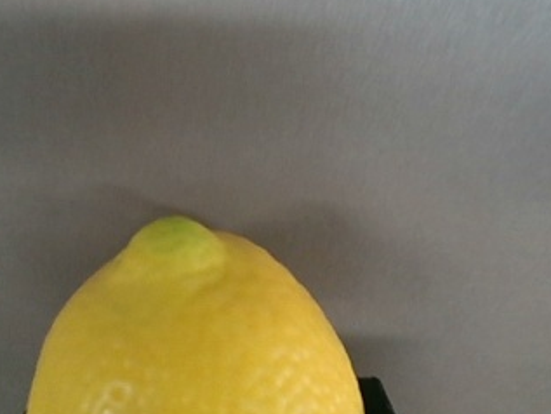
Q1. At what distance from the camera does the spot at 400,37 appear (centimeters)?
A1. 15.0

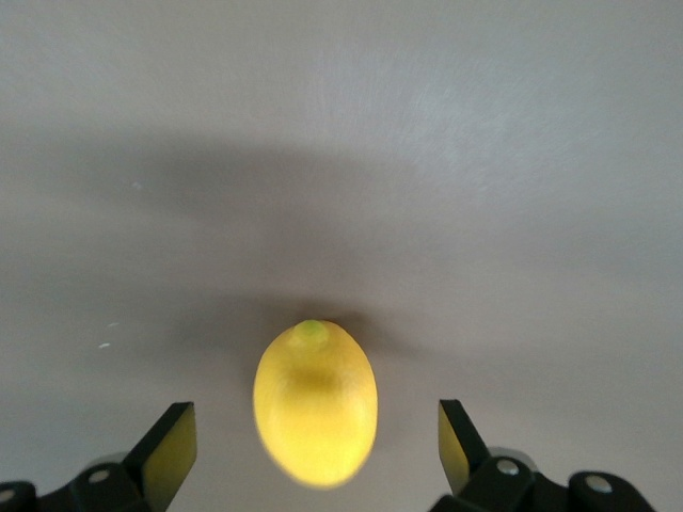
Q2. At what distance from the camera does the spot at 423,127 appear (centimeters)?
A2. 20.8

